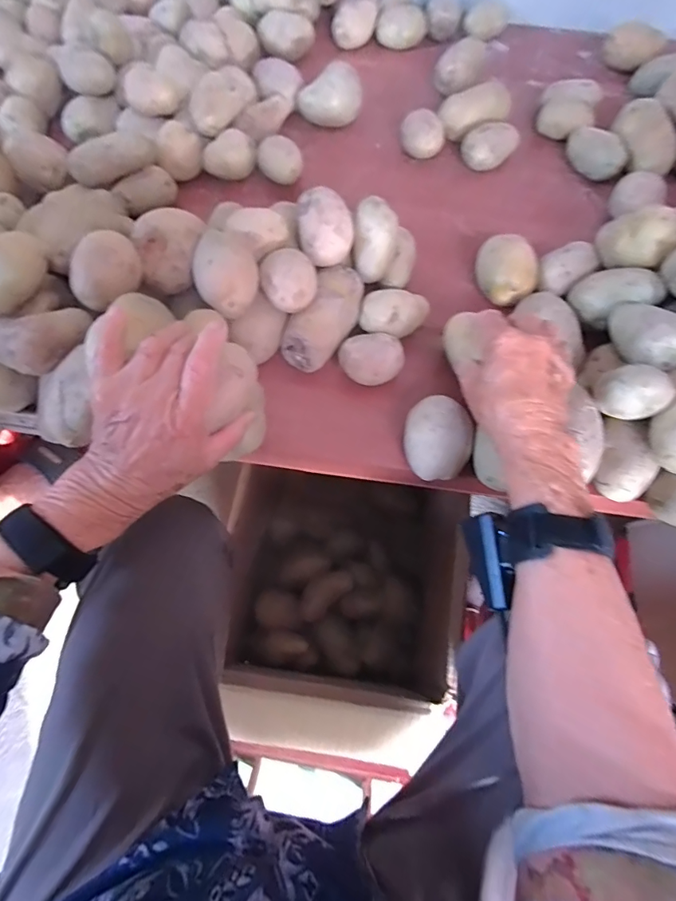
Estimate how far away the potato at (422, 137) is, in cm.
57.9
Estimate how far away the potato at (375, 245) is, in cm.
45.7
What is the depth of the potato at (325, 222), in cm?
44.3
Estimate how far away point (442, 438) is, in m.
0.38
